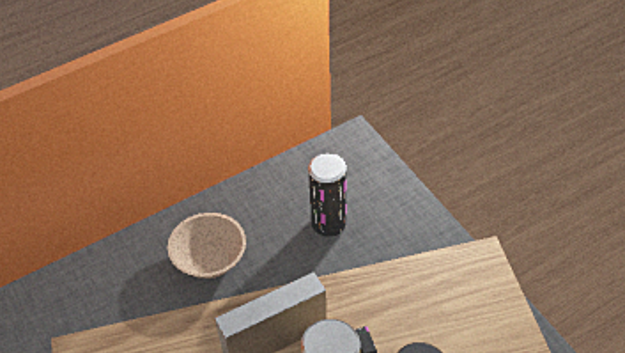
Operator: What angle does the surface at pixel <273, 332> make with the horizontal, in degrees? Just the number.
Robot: 90
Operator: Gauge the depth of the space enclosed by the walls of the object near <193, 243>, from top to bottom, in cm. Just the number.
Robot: 4.1
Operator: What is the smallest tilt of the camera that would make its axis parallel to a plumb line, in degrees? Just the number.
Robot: 40
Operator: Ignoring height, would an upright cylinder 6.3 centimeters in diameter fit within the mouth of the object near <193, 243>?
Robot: yes
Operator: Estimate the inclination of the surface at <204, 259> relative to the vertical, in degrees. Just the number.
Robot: 89
